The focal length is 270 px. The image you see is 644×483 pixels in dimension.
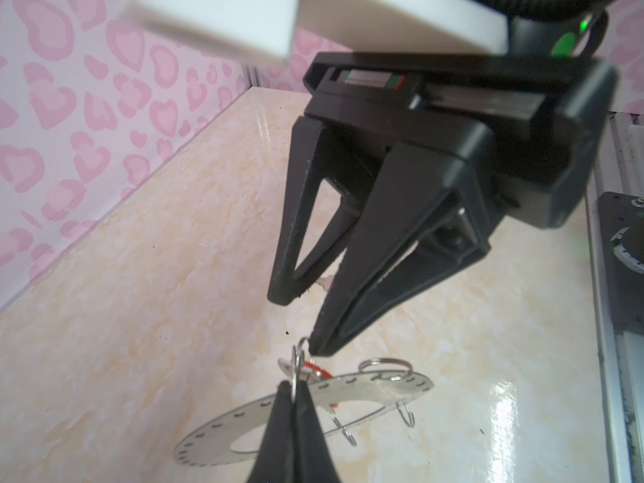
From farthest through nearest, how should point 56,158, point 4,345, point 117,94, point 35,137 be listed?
point 117,94 > point 56,158 > point 35,137 > point 4,345

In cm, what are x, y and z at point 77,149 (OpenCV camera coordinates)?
(-42.0, -14.9, 41.9)

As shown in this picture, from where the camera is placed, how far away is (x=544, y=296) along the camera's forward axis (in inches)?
13.68

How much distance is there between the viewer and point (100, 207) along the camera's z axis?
1.561 feet

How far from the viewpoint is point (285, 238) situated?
118 mm

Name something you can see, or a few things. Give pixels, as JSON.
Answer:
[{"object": "keyring", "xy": [387, 361]}]

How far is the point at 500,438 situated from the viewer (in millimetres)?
268

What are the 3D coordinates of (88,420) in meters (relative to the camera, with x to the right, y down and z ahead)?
(-0.261, 0.187, 0.274)

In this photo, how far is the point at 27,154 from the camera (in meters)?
0.36

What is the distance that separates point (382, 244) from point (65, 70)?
1.869ft

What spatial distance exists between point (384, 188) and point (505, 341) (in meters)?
0.32

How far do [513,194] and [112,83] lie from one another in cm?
61.2

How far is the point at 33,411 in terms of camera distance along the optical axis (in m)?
0.28

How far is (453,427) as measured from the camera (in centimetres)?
27.3

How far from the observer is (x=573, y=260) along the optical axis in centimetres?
37.5

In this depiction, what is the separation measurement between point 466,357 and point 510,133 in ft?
0.95

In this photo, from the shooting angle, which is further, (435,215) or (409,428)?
(409,428)

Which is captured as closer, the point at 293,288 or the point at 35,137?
the point at 293,288
